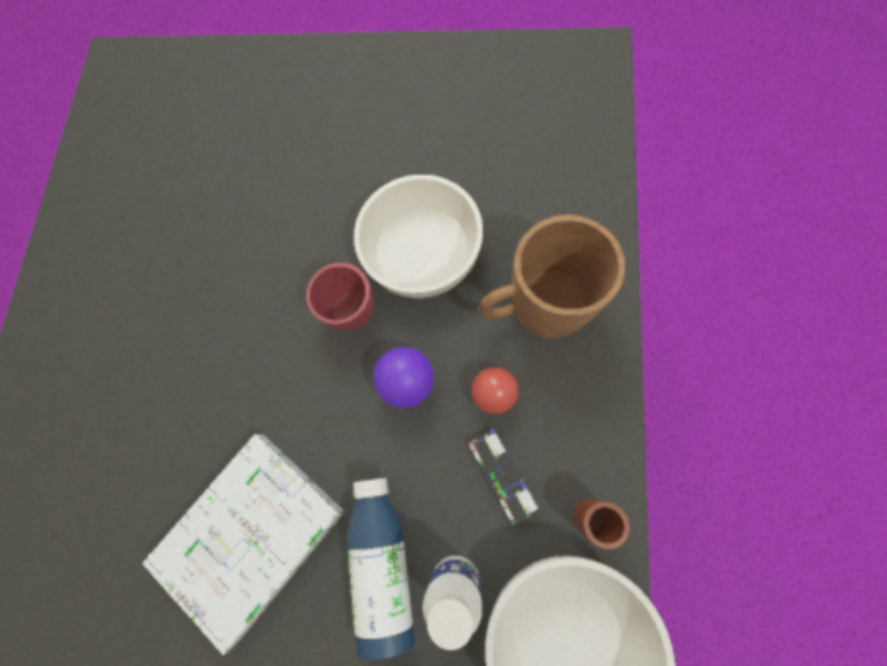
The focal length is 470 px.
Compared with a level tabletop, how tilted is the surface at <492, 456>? 0 deg
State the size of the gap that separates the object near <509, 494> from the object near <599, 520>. 3.1 cm
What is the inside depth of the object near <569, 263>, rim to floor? 9.2 cm
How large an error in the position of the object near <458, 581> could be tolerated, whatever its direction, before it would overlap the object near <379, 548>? 1.8 cm
